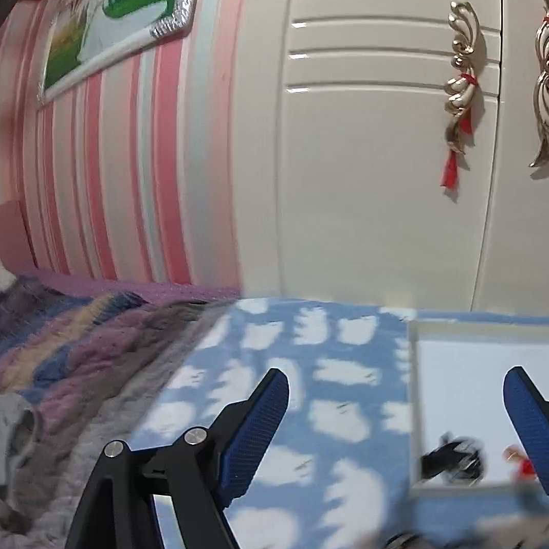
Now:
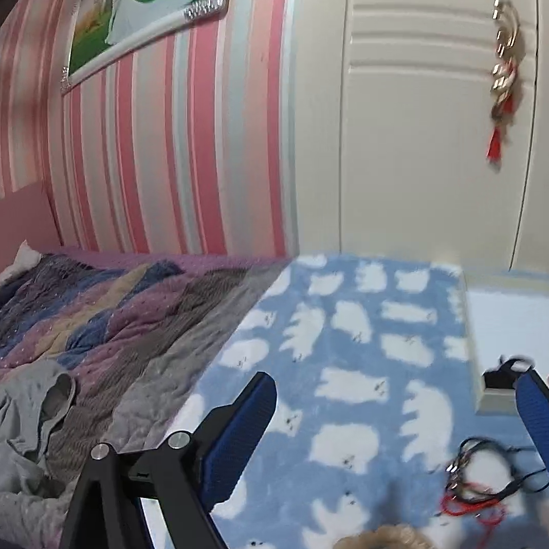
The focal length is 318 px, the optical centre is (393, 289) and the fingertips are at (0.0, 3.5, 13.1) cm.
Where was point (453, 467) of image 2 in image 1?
out of view
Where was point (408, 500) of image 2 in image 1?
out of view
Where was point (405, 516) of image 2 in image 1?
out of view
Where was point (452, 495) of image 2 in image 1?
out of view
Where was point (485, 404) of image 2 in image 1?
[422, 493]
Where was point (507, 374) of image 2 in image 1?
[449, 457]
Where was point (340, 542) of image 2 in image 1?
out of view
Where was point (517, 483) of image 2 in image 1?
out of view
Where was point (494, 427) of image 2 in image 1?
[432, 518]
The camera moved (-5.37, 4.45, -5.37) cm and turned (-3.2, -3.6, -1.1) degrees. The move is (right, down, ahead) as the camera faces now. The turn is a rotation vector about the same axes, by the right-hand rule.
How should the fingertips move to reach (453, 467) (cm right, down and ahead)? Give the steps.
In image 1: out of view, so can't triangulate
Depth by eye ~ 23.3 cm
Right of the camera ~ 5.0 cm
Down from the camera ~ 14.9 cm
Offset = (right, down, depth) - fingertips = (5.0, 14.9, 23.3) - (0.0, 3.5, 13.1) = (5.0, 11.4, 10.2) cm
Between the fingers? no
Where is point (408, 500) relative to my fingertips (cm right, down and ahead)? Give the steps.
In image 1: out of view, so can't triangulate
Depth by eye ~ 20.6 cm
Right of the camera ~ 1.2 cm
Down from the camera ~ 16.3 cm
Offset = (right, down, depth) - fingertips = (1.2, 16.3, 20.6) - (0.0, 3.5, 13.1) = (1.2, 12.8, 7.5) cm
Between the fingers? no
